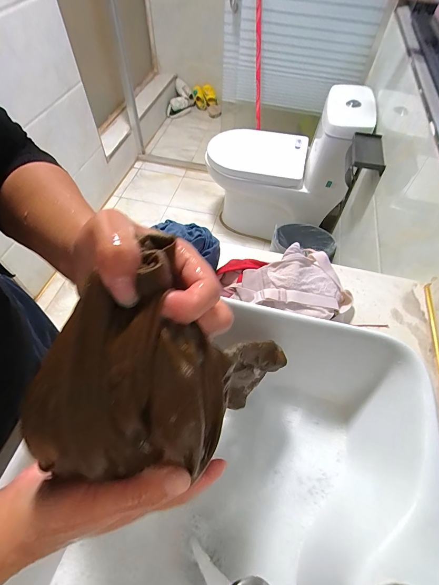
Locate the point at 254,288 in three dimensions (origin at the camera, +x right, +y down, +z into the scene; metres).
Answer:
(0.051, -0.007, 0.437)

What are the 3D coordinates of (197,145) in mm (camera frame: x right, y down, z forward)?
(-142, -928, 1889)

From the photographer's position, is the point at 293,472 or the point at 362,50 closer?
the point at 293,472

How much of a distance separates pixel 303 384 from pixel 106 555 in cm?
27.6

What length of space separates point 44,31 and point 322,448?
1.495 meters

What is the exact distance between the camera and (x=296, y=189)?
124.9 centimetres

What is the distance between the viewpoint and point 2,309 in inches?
14.23

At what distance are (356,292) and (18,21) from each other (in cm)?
137.2

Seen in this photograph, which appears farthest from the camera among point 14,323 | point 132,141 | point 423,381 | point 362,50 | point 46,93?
point 132,141

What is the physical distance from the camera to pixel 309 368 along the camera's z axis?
370 mm

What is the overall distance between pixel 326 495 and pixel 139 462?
0.255m

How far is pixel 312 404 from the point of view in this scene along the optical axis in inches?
14.96

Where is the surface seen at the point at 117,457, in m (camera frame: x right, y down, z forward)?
(-0.057, 0.092, 0.166)

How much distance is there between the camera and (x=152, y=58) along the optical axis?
71.83 inches

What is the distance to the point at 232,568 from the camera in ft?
0.970

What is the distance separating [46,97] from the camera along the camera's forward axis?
115.0cm

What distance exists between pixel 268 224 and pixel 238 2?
818mm

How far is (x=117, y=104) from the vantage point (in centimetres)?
163.4

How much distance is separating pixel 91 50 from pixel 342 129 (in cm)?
125.9

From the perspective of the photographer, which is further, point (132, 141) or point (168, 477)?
point (132, 141)

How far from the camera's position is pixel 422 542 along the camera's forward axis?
0.240 m

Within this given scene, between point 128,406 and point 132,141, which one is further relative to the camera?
point 132,141

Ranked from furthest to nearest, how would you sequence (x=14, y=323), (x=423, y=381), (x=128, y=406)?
(x=14, y=323)
(x=423, y=381)
(x=128, y=406)
